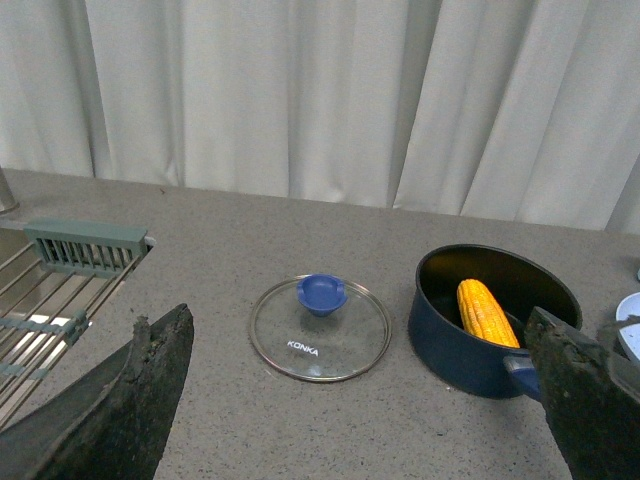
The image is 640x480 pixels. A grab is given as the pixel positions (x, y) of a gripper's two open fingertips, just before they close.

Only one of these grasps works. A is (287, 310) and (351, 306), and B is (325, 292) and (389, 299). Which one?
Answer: A

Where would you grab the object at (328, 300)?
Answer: [[286, 306], [353, 312]]

